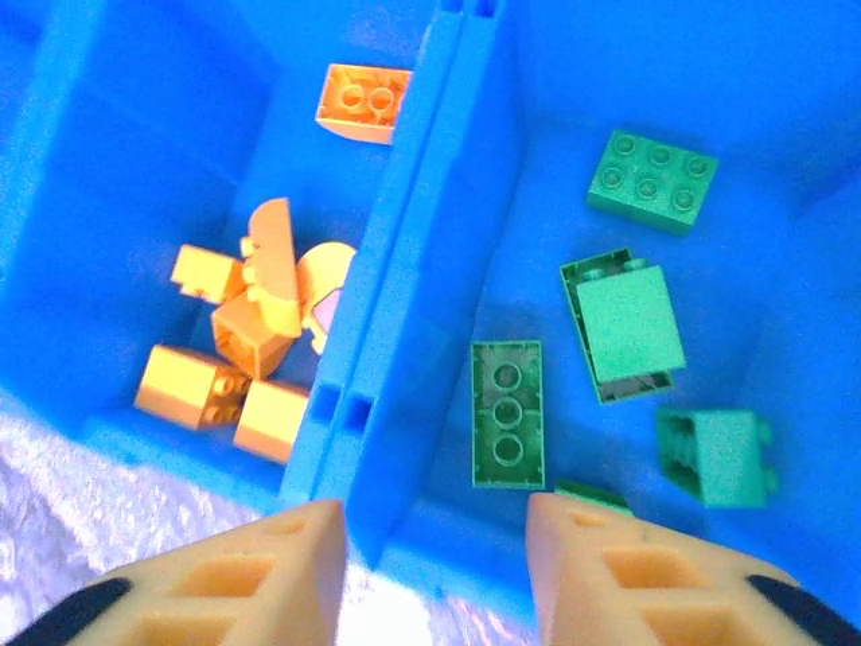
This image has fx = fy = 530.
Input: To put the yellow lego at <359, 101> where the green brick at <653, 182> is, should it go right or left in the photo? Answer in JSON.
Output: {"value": "right"}
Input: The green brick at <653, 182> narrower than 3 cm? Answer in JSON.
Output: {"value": false}
